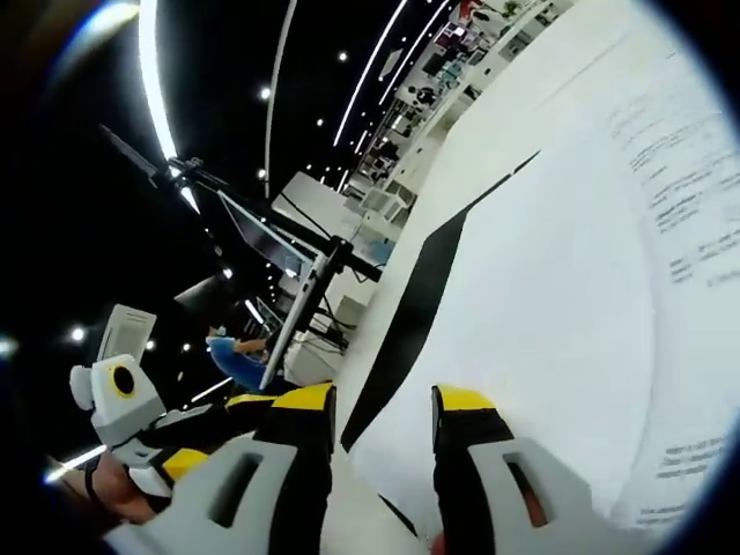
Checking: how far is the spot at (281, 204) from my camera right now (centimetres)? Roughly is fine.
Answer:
roughly 430 centimetres
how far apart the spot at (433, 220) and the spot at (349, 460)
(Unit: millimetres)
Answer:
roughly 375 millimetres
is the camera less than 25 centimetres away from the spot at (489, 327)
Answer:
yes
